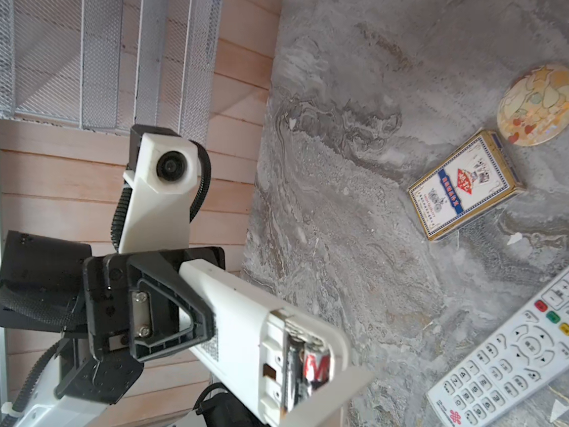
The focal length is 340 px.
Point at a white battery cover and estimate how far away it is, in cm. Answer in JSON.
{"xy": [316, 410], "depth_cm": 9.0}
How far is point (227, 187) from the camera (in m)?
0.733
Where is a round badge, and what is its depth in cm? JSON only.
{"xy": [539, 102], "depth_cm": 27.2}
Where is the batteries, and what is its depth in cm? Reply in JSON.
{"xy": [308, 373], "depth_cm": 12.6}
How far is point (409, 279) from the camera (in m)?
0.382
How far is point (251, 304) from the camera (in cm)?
15.1
